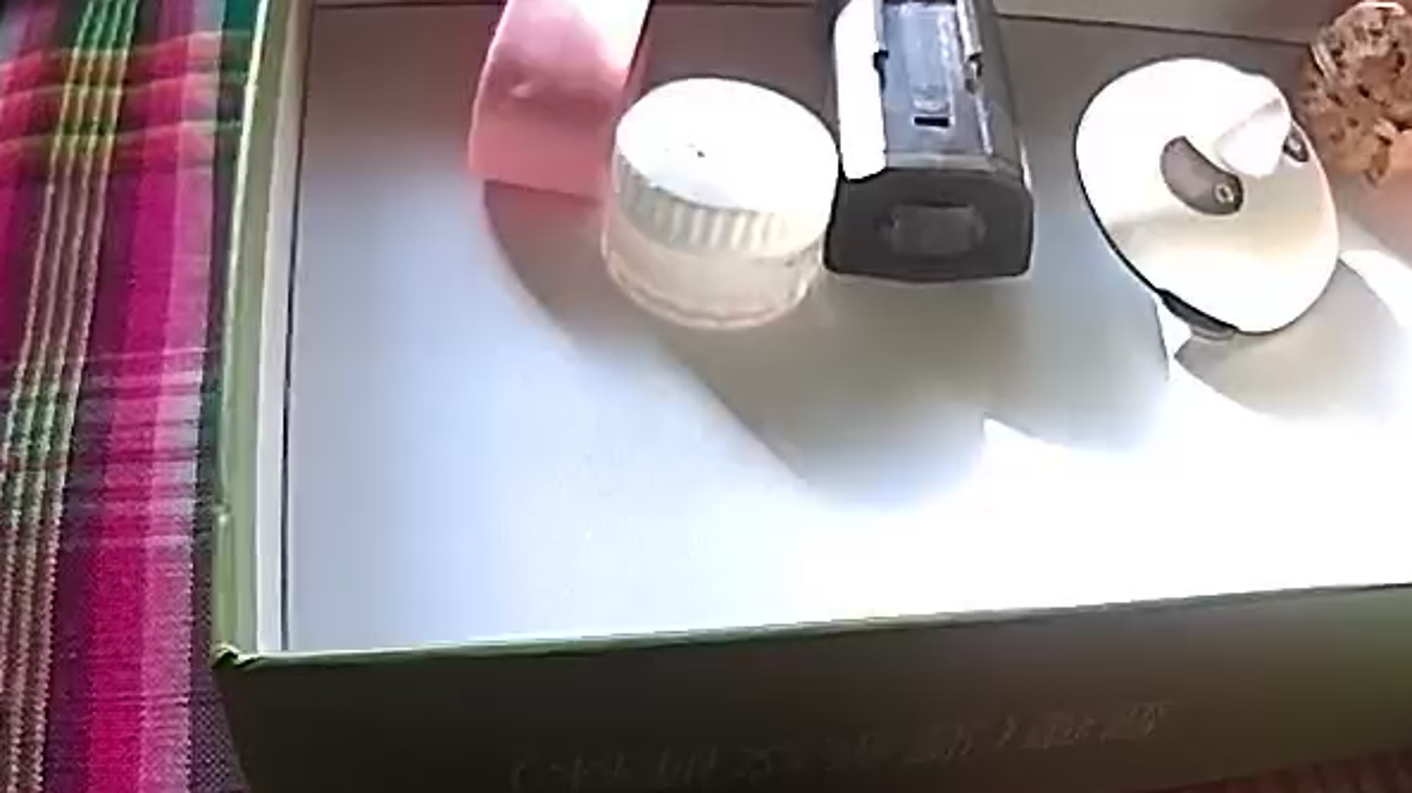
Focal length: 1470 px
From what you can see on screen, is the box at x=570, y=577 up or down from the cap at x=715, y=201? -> down
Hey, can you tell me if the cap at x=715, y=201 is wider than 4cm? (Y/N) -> N
